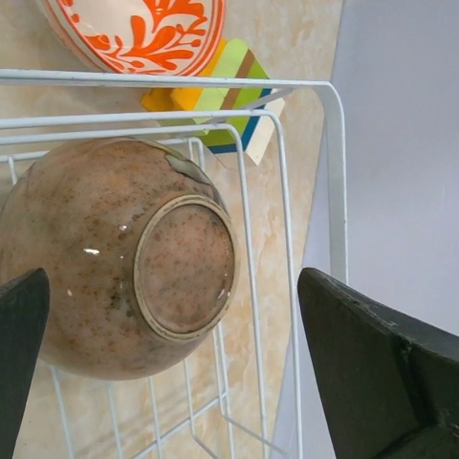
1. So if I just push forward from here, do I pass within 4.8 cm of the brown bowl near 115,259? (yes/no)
Yes
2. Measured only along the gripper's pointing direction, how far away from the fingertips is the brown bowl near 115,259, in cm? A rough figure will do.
1 cm
